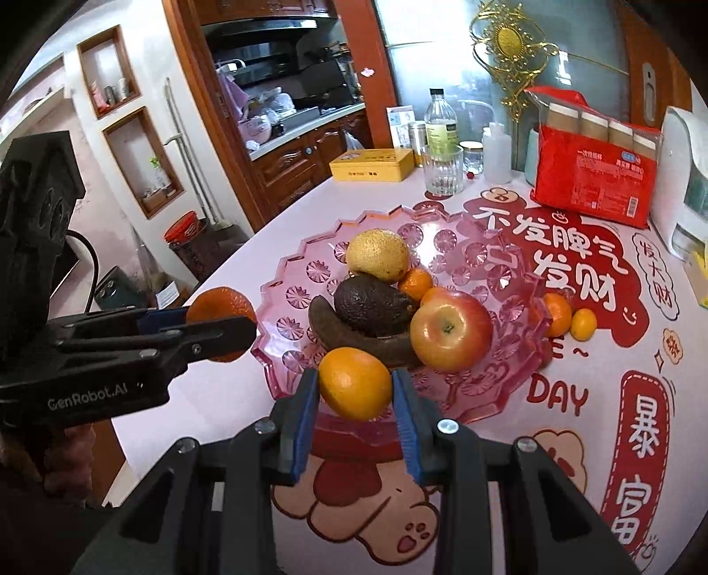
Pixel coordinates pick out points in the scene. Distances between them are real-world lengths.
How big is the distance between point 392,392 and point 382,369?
1.1 cm

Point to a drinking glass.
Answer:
(442, 170)

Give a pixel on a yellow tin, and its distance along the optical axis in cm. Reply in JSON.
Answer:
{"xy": [371, 164], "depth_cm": 54.7}

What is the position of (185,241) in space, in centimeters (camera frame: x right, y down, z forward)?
(-82.8, -31.1, 110.9)

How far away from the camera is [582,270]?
28.2 centimetres

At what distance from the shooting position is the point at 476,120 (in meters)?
0.496

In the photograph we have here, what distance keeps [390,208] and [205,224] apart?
1145 mm

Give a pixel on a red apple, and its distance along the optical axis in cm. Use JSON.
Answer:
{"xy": [449, 330], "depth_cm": 19.8}

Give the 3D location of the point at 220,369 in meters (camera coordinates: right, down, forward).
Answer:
(-0.173, 0.082, 0.310)

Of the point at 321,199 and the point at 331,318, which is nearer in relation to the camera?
the point at 331,318

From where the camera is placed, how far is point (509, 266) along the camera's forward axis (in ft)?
0.793

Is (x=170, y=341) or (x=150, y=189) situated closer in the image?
(x=170, y=341)

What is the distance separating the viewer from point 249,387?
0.284m

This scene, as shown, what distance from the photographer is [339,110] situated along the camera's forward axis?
63.20 inches

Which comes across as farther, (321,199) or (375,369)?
(321,199)

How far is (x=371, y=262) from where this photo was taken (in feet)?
0.868

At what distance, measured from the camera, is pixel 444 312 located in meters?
0.200

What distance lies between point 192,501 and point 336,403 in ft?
0.237

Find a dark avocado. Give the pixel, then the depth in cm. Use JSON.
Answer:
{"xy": [371, 304], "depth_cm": 25.9}

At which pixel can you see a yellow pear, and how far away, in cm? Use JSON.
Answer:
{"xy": [376, 254], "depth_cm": 26.2}

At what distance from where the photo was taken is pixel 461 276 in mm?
292

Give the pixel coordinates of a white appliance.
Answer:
[683, 186]

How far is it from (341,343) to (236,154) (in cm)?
117.3
